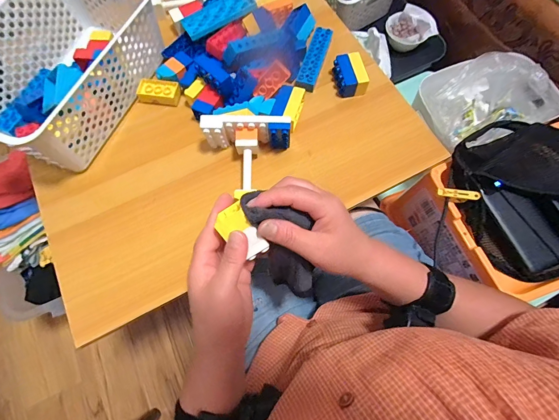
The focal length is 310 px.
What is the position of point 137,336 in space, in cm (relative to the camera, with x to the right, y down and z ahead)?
(-39.6, 35.2, 85.4)

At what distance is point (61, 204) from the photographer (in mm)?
450

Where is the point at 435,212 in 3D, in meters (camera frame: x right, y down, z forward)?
(0.260, 0.005, 0.508)

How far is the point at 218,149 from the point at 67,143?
0.678ft

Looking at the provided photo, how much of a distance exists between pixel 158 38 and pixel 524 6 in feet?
2.41

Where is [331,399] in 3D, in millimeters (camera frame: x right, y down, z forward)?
(41, 152, 246)

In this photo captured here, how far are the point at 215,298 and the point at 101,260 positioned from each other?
25.4cm

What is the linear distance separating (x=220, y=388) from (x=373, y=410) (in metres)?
0.14

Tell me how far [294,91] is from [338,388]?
0.41m

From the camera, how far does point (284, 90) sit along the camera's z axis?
0.49m

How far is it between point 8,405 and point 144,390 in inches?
14.24

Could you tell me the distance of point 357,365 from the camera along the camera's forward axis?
273 mm

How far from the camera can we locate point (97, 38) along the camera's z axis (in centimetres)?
50.8

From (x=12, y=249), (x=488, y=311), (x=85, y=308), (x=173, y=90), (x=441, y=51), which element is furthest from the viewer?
(x=441, y=51)

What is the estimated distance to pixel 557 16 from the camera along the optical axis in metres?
0.62

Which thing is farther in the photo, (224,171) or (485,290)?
(224,171)

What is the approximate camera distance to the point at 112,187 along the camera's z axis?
47.6 cm

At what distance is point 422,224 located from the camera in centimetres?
55.4

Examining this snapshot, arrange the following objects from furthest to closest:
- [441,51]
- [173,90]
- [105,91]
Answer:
[441,51], [173,90], [105,91]

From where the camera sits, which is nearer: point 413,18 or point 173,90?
point 173,90

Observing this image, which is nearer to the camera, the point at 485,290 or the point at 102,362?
the point at 485,290

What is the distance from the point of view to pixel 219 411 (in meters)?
0.28

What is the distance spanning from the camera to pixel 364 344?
29.6 centimetres
